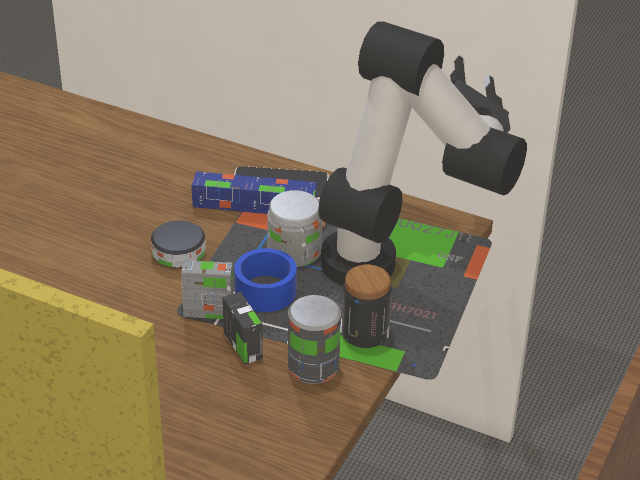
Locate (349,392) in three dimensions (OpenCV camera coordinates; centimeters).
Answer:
(4.2, 21.6, 196.3)

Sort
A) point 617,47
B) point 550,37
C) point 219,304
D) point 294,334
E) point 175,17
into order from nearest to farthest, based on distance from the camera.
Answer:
point 294,334, point 219,304, point 550,37, point 175,17, point 617,47

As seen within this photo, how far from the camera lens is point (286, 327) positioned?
2.066m

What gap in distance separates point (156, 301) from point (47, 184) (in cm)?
36.3

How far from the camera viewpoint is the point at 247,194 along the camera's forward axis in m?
2.260

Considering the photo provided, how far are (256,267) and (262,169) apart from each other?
27.5 cm

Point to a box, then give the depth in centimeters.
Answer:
(242, 328), 196.2 centimeters

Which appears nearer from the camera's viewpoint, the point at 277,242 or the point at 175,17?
the point at 277,242

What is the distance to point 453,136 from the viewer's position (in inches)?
80.22

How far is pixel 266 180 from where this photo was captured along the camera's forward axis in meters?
2.276

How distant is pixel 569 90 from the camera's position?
408.7 cm

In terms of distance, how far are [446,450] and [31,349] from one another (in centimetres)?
181.3

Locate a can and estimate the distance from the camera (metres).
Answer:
(314, 339), 1.916 metres

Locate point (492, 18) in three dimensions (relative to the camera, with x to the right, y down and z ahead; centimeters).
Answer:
(29.9, -38.4, 240.4)

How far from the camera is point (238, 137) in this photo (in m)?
2.835

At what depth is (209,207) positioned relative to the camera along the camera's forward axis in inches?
90.06

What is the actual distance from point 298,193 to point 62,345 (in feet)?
3.159

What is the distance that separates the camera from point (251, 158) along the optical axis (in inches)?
94.69

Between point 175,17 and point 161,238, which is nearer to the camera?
point 161,238
